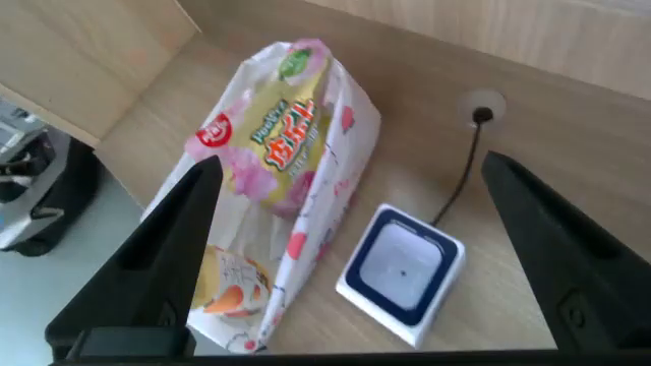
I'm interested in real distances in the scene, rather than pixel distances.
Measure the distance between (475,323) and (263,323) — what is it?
0.22 metres

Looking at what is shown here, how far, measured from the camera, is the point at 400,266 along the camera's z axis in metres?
0.33

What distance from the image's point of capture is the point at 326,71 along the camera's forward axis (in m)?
0.35

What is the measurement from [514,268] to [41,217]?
183.6 centimetres

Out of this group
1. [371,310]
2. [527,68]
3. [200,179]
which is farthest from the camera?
[527,68]

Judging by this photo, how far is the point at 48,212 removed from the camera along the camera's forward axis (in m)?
1.47

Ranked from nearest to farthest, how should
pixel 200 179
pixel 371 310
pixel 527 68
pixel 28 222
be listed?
pixel 200 179 < pixel 371 310 < pixel 527 68 < pixel 28 222

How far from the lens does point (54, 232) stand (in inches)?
60.50

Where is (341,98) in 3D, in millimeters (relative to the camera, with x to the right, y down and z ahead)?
(18, -90, 352)

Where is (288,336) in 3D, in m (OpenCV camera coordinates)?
(-0.042, 0.181, 0.390)

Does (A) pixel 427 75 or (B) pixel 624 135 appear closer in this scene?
(B) pixel 624 135

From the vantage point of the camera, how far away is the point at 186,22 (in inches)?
26.33

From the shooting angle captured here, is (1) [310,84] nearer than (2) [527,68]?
Yes

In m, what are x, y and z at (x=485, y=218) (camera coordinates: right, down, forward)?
(0.185, 0.040, 0.376)

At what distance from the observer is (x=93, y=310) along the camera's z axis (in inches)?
2.59

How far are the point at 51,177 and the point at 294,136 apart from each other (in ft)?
5.35

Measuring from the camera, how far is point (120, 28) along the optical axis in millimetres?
592

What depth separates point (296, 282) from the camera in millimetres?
366

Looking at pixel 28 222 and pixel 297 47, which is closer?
pixel 297 47

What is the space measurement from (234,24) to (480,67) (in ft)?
1.62

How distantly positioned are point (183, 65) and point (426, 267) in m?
0.62

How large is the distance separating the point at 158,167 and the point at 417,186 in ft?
1.44

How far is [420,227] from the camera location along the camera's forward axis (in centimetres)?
33.0
